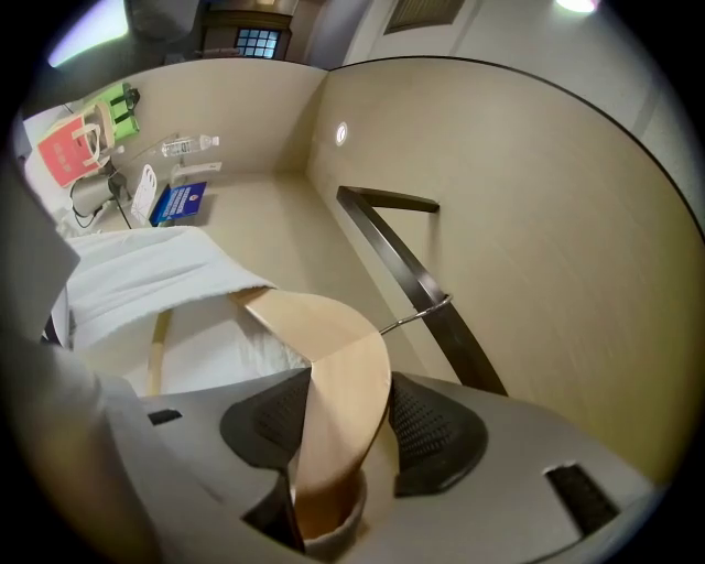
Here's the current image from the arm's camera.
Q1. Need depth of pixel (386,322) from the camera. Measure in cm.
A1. About 42.3cm.

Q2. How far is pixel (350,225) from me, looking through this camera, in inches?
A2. About 21.5in from the camera.

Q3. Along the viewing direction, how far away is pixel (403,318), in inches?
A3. Somewhere near 16.2in.

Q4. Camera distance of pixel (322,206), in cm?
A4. That's 66.8cm.

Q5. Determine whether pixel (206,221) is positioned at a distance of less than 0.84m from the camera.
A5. yes

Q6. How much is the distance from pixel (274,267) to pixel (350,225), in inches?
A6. Approximately 11.1in.

